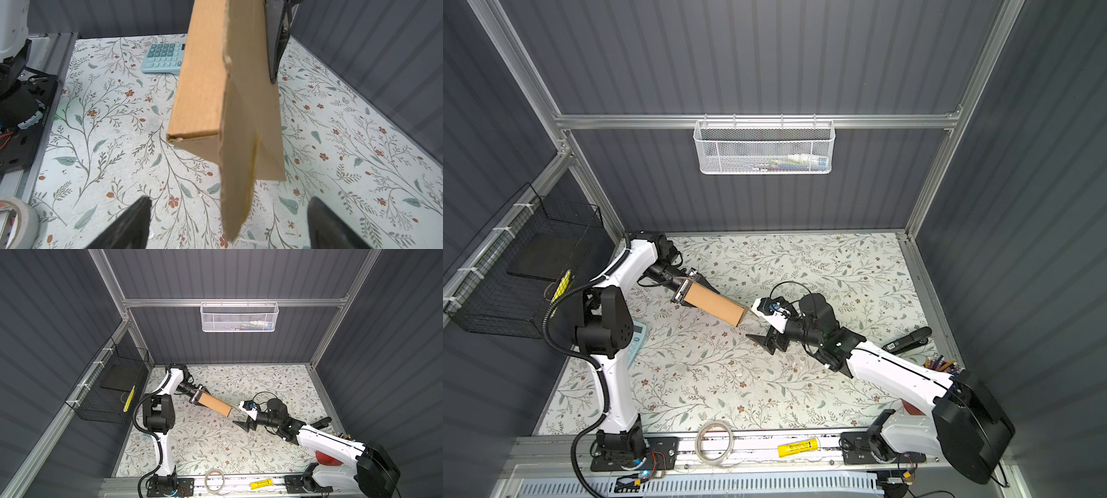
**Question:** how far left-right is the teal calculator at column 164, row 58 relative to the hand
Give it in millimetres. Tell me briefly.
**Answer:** Around 177 millimetres left.

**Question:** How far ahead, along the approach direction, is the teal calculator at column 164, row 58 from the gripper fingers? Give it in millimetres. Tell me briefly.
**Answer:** Around 408 millimetres to go.

